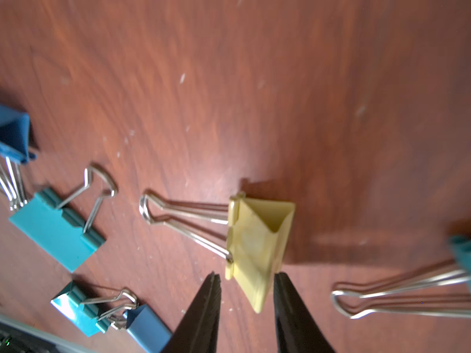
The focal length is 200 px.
For the fingertips to meet the blue clip located at 50,223, what sideways, vertical and forward/back shift is required?
To land the fingertips on the blue clip located at 50,223, translate the gripper 13cm to the left, 0cm up and 4cm forward.
